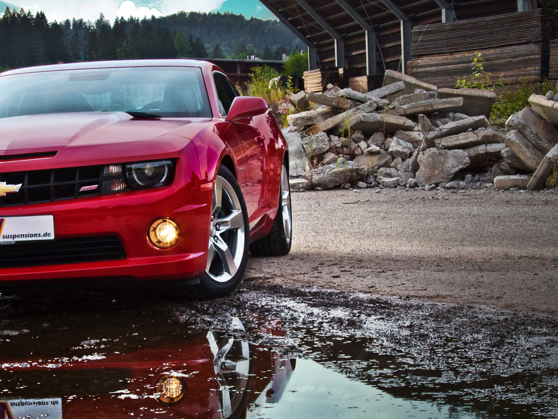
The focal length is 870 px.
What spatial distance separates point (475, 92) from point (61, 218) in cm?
1331

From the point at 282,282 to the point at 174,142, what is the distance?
4.37ft

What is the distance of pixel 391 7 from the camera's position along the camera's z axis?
1012 inches

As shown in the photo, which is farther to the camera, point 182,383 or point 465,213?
point 465,213

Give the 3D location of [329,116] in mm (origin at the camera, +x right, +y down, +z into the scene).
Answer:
(928, -1730, 16574)

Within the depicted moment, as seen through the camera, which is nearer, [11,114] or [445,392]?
[445,392]

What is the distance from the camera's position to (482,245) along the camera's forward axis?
6952 millimetres

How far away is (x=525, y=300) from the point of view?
4518 mm

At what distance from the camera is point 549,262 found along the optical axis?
5.95 m

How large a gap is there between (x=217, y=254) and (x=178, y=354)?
4.30 feet

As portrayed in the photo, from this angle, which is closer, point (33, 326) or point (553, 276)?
point (33, 326)

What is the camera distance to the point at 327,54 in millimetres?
33352

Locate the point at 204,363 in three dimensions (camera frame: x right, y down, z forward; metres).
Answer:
(-0.28, 0.59, 3.29)

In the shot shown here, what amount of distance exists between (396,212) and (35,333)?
6.58 meters

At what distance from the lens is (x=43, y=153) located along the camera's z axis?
408 cm

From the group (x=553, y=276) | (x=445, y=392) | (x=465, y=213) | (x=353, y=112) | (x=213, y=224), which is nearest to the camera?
(x=445, y=392)

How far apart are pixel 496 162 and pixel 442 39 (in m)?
8.28

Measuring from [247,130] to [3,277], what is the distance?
2138 mm

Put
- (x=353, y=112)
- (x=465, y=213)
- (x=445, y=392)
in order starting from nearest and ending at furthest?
(x=445, y=392) < (x=465, y=213) < (x=353, y=112)

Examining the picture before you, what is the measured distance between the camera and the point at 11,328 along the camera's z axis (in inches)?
156

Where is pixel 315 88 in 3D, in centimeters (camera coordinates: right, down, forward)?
(104, -348, 2557)

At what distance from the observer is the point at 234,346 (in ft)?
11.7

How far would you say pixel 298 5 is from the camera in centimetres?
3074
